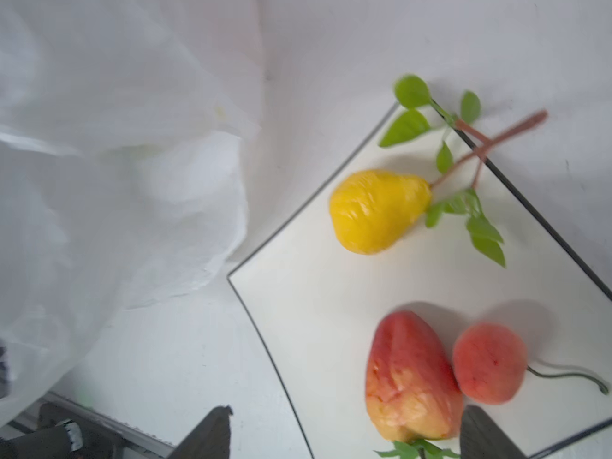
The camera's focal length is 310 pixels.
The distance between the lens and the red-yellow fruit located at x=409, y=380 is 16.5cm.
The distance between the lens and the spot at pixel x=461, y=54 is 21.2cm.
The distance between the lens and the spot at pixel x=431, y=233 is 20.3cm.
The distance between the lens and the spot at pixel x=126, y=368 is 36.9cm.
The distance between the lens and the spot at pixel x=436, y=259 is 20.0cm.
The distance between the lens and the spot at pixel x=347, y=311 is 23.0cm.
